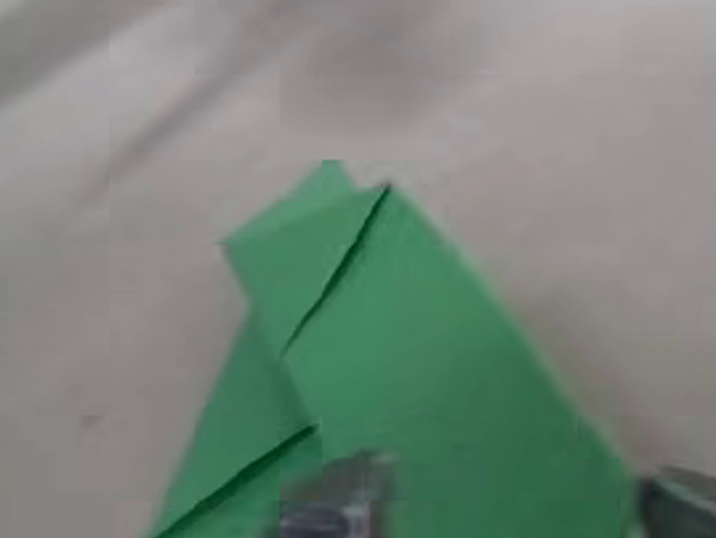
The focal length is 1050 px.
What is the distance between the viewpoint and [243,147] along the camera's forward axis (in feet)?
0.879

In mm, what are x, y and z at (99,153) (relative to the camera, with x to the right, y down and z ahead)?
(-70, -31, 297)

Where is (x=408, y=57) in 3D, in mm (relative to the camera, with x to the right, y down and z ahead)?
(13, -51, 261)

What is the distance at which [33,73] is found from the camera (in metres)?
0.349

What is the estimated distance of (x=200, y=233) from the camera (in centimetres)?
25.1

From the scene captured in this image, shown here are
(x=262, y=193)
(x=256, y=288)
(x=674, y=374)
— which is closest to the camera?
(x=674, y=374)

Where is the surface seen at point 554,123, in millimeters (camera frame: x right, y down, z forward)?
(41, -30, 219)

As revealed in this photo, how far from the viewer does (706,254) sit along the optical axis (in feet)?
0.584

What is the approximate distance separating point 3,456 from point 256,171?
87 mm

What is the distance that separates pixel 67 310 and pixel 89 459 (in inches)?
1.97

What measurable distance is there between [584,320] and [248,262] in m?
0.066

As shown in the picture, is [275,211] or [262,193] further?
[262,193]

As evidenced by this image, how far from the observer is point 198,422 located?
20.3 cm

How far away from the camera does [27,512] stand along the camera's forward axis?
0.694ft

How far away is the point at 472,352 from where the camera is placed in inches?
6.60

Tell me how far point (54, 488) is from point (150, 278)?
5.6cm

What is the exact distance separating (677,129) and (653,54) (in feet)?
0.083

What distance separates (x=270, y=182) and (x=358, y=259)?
6.7cm

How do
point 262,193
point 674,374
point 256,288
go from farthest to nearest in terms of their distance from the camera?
point 262,193
point 256,288
point 674,374

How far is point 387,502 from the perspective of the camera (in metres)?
0.088

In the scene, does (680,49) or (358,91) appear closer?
(680,49)

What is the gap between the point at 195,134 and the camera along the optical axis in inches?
11.09

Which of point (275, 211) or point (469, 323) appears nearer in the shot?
point (469, 323)
